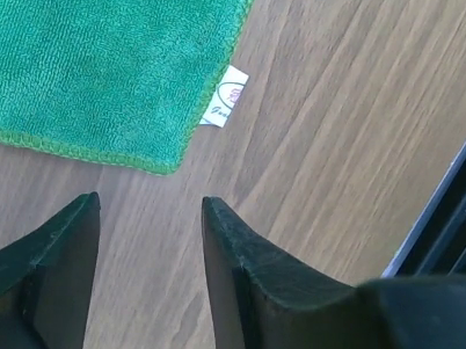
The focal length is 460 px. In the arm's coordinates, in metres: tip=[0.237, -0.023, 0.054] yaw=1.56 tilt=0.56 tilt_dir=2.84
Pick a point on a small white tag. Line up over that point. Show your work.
Small white tag: pixel (230, 88)
Where the gripper would land: (135, 157)
Offset right in the picture ≈ 0.041 m
Offset up in the picture ≈ 0.026 m
Picture right, in the arm's axes = (cos(yaw), sin(yaw)) = (cos(1.56), sin(1.56)) = (0.011, 1.000)
Picture up, in the arm's axes = (-sin(yaw), cos(yaw)) = (-1.000, 0.011)
Move = offset right × picture right + offset up × picture up = 0.041 × (0.011, 1.000) + 0.026 × (-1.000, 0.011) = (-0.026, 0.041) m
Target = tip + move = (0.237, -0.023) + (-0.026, 0.041) = (0.211, 0.018) m
Length of the move = √((-0.026)² + 0.041²) = 0.049 m
Lined up before the move (within 0.02 m)? 0.049 ≥ 0.02, so no
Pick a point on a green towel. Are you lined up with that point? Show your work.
Green towel: pixel (55, 11)
Where the gripper would land: (135, 157)
Offset right in the picture ≈ -0.027 m
Offset up in the picture ≈ 0.059 m
Picture right, in the arm's axes = (cos(yaw), sin(yaw)) = (cos(1.56), sin(1.56)) = (0.011, 1.000)
Picture up, in the arm's axes = (-sin(yaw), cos(yaw)) = (-1.000, 0.011)
Move = offset right × picture right + offset up × picture up = -0.027 × (0.011, 1.000) + 0.059 × (-1.000, 0.011) = (-0.059, -0.026) m
Target = tip + move = (0.237, -0.023) + (-0.059, -0.026) = (0.178, -0.049) m
Length of the move = √((-0.059)² + (-0.026)²) = 0.064 m
Lined up (within 0.02 m)? 0.064 ≥ 0.02, so no
